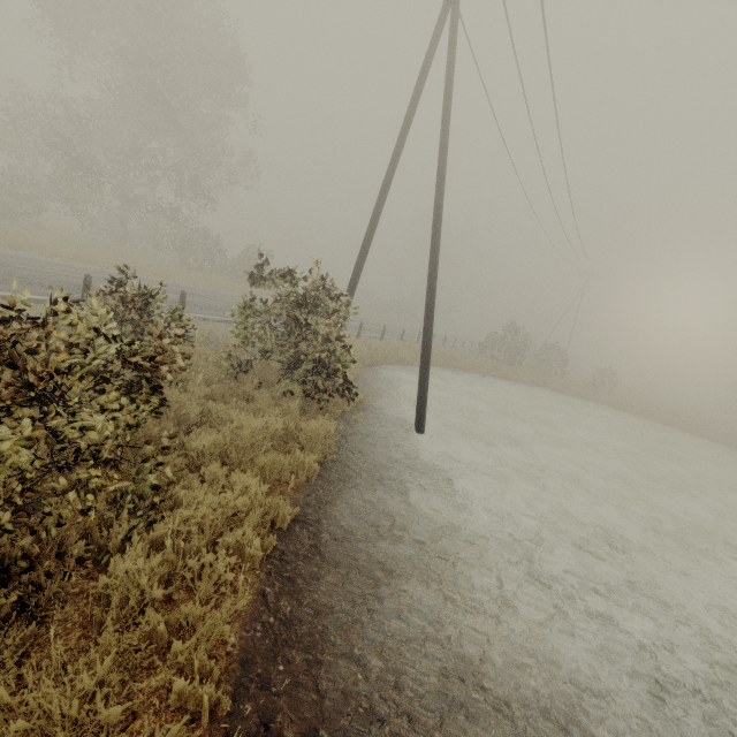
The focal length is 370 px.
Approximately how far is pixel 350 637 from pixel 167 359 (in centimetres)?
310

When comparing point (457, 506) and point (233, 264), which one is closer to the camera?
point (457, 506)

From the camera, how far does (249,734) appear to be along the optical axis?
99.5 inches

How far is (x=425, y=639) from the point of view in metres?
3.72

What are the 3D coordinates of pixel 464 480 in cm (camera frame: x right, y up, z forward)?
(202, -236, 774)

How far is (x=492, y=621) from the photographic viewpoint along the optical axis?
4250mm

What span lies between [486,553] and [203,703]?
165 inches

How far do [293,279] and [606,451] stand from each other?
45.9 ft

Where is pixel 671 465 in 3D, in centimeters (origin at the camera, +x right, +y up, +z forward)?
(1303, -418, 1583)

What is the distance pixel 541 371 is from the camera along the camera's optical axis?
34281mm

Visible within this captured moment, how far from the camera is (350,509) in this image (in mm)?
5430

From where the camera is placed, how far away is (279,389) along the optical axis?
761 cm

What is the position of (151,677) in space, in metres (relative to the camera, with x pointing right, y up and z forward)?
(-1.56, -2.23, 2.65)

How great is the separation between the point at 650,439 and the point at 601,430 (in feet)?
14.1

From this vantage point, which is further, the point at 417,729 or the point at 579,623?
the point at 579,623

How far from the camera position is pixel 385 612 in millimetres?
3875

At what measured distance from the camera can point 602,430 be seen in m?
19.0

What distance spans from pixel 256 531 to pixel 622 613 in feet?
17.2

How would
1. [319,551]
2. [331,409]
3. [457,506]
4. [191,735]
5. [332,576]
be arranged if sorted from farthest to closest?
[331,409] > [457,506] > [319,551] > [332,576] > [191,735]

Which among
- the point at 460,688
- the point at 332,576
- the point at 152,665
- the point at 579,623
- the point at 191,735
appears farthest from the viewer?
the point at 579,623

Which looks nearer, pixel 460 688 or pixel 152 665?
pixel 152 665

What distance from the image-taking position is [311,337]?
845cm
